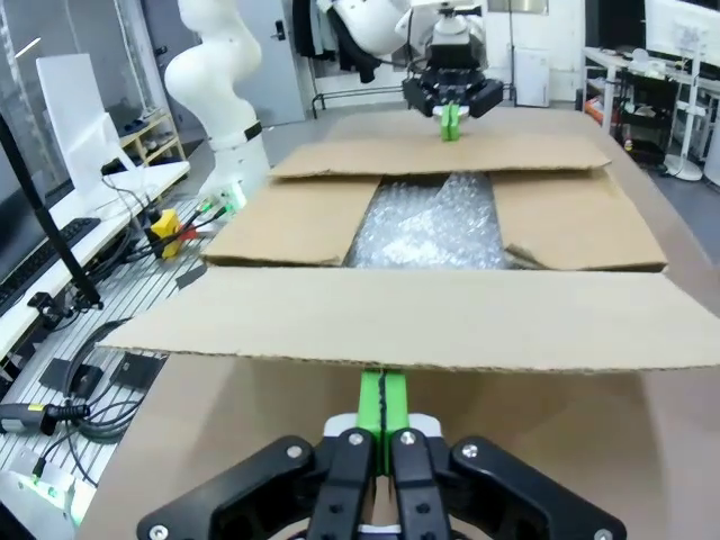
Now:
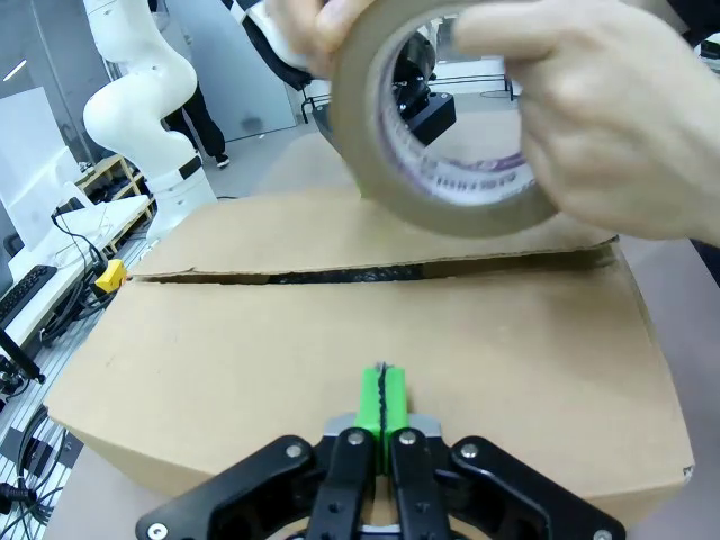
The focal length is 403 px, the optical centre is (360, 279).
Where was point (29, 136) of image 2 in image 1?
[79, 96]
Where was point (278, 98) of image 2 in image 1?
[290, 95]
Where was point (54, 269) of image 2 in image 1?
[98, 220]
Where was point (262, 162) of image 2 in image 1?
[273, 152]
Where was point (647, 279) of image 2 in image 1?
hidden
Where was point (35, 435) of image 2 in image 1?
[85, 362]
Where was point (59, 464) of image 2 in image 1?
[113, 384]
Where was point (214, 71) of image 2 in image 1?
hidden
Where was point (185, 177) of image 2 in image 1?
[248, 138]
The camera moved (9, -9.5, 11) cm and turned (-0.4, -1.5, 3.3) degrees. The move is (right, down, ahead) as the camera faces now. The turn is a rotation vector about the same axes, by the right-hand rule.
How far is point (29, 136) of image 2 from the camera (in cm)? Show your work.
Same point in image 1: (79, 96)
Lens distortion: too large to triangulate
Depth ≈ 78.7 cm
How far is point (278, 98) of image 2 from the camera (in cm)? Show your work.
Same point in image 1: (290, 95)
Lens distortion: too large to triangulate
Depth ≈ 353.8 cm
